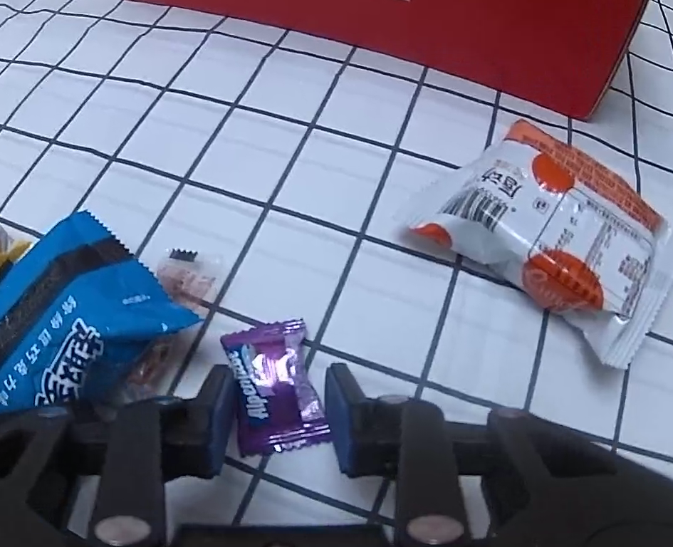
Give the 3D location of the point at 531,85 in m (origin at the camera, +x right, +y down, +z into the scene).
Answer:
(0.096, -0.089, 0.233)

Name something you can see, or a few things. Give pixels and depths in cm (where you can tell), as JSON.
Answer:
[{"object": "small clear-wrapped sweet", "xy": [191, 275]}, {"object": "white-and-orange packet", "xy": [550, 247], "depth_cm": 16.9}, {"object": "purple candy", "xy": [280, 386], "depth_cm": 14.7}]

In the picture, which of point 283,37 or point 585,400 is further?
point 283,37

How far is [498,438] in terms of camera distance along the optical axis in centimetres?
8.6

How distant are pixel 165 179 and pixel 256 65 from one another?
0.262 ft

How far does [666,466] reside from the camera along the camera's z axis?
0.160 m

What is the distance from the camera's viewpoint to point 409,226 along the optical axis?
0.190 meters

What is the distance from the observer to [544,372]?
177 millimetres

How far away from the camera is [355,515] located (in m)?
0.153

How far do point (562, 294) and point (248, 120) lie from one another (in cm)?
15.1

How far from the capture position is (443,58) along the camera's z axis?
241 millimetres

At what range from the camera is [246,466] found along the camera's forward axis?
0.153 meters

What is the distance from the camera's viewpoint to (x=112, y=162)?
21.5cm

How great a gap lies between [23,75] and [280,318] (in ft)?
0.686

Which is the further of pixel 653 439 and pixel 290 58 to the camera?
pixel 290 58

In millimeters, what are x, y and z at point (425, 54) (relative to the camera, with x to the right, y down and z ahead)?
(46, -107, 243)

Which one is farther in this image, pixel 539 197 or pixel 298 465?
pixel 539 197

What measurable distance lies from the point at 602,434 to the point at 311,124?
0.174 m
